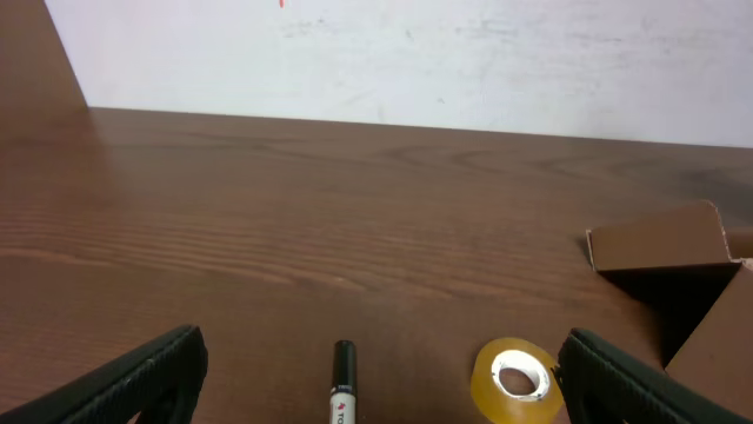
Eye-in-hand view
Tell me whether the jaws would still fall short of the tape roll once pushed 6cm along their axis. Yes.
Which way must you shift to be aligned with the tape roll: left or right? Right.
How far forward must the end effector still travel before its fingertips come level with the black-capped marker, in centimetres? Approximately 10.7cm.
